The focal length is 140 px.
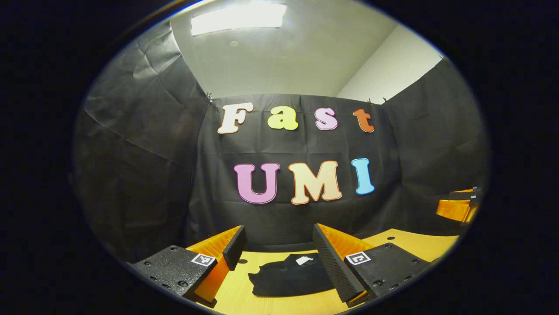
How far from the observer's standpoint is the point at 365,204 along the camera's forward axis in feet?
2.490

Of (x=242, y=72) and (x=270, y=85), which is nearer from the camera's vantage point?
(x=242, y=72)

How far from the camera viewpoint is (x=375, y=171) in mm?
797

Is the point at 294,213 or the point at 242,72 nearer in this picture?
the point at 294,213

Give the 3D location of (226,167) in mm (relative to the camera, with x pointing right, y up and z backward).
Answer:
(-353, -65, -863)

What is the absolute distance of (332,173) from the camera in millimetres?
820

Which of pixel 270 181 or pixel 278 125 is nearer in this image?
pixel 270 181

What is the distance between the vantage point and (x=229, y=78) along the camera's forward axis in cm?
181.0

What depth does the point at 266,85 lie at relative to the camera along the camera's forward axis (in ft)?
6.757

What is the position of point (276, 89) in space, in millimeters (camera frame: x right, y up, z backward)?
(-57, 1409, -2162)

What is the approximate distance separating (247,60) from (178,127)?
167.0 cm

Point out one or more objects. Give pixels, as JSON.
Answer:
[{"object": "black garment", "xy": [290, 276]}, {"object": "wooden table", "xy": [415, 244]}]

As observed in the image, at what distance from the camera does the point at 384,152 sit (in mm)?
800

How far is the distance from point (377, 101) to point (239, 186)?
168.7 centimetres

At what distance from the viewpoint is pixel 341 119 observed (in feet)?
3.173

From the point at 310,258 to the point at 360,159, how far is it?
759 millimetres

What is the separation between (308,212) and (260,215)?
0.970ft

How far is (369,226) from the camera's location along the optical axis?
0.730 meters
